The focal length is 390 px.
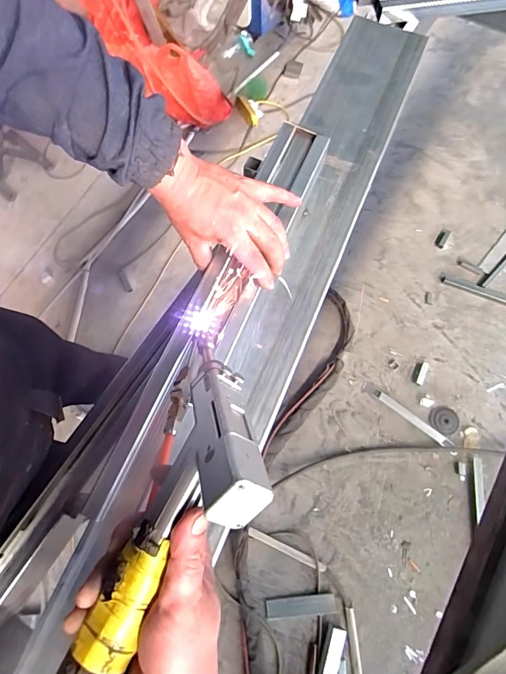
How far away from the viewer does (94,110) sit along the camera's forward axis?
342 mm

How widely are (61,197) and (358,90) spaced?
1.38m

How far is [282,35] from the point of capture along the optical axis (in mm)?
1801

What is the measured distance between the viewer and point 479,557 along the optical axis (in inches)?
23.48

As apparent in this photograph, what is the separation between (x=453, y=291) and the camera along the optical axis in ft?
4.70

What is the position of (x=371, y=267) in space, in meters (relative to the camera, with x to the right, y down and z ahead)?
(0.446, -0.260, 1.463)

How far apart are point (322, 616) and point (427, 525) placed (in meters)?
0.41

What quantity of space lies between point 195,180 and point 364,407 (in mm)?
1082

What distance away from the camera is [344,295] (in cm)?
145.7

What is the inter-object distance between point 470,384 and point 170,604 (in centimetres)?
133.6

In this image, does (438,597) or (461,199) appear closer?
(438,597)

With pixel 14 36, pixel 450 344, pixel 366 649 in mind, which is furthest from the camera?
pixel 450 344

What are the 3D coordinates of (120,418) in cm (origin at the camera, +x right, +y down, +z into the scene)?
(-19.3, 11.8, 57.5)

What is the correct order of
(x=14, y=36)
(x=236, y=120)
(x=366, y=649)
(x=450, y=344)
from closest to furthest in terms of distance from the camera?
(x=14, y=36), (x=366, y=649), (x=450, y=344), (x=236, y=120)

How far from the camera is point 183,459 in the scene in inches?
11.96

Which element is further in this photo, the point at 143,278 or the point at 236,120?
the point at 236,120

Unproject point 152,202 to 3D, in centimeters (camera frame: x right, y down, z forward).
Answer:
(-40.6, -54.7, 159.0)

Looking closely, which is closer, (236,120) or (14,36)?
(14,36)

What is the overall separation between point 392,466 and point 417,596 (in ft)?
1.18

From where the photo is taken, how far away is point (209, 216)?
419mm

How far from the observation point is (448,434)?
127.1cm

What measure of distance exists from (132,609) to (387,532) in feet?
3.75

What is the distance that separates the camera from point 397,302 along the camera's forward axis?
1433 millimetres
